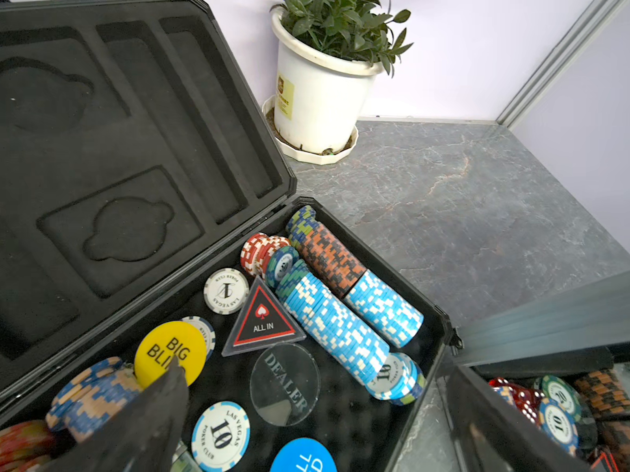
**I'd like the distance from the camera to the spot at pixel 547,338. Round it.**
roughly 18 cm

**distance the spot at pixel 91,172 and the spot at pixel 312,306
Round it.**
roughly 20 cm

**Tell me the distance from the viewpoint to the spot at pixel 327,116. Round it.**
roughly 37 cm

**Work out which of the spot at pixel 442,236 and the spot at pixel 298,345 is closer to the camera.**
the spot at pixel 298,345

